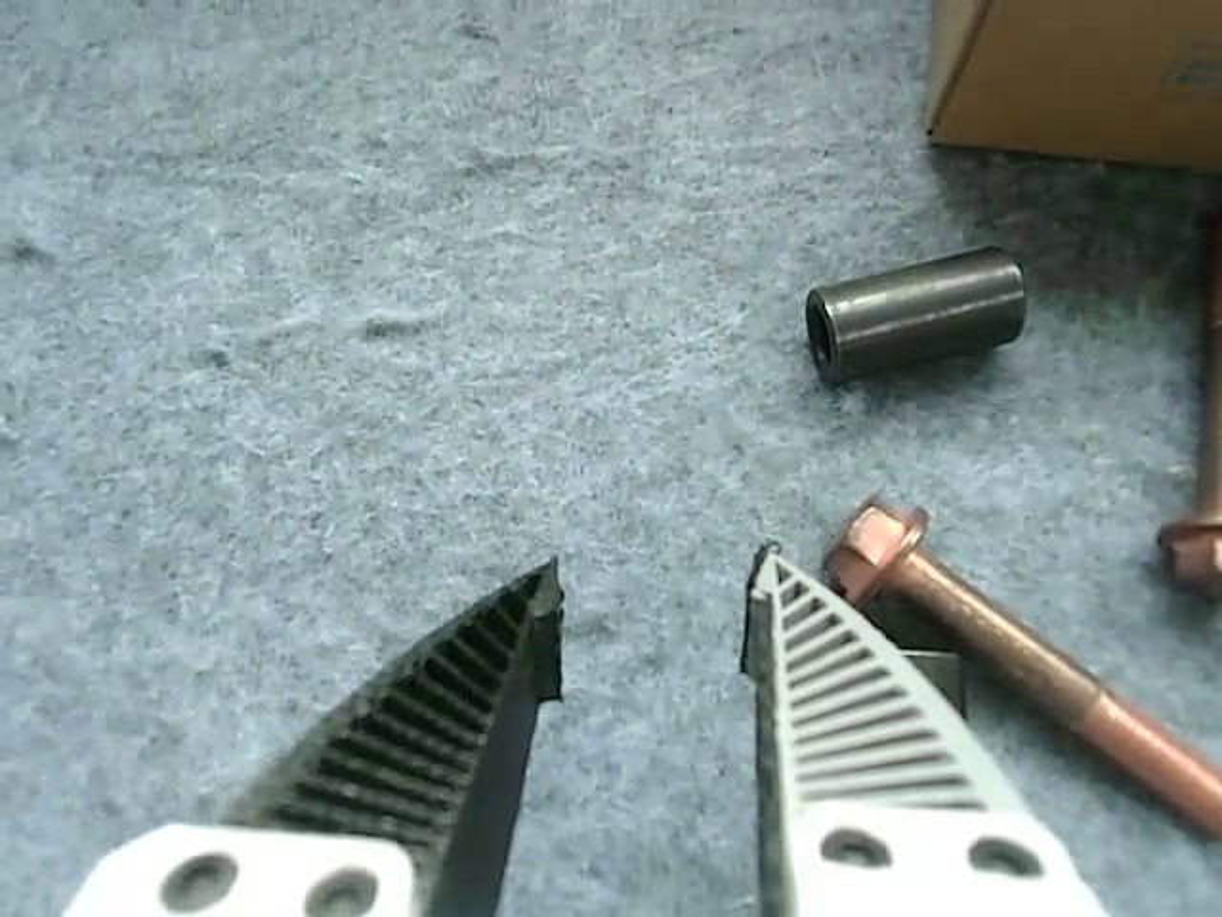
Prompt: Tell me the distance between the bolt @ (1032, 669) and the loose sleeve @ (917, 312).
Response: Somewhere around 61 mm.

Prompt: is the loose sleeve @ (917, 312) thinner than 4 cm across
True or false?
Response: true

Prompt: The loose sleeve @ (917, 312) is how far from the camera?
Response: The camera is 149 mm from the loose sleeve @ (917, 312).

